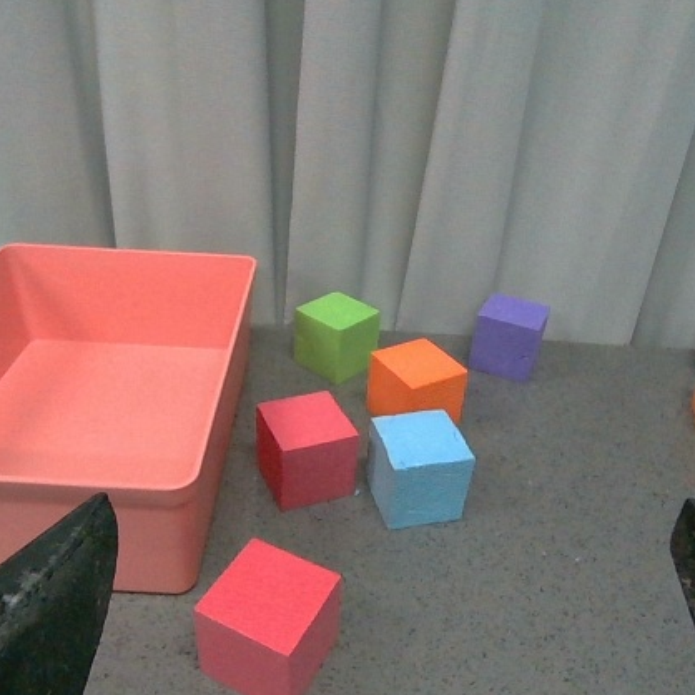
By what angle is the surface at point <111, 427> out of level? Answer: ~1 deg
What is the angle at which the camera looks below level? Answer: ~29 deg
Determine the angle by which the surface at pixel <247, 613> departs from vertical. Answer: ~88 deg
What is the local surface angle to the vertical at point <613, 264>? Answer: ~1 deg
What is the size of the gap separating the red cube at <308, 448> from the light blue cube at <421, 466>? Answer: ~0.4 inches
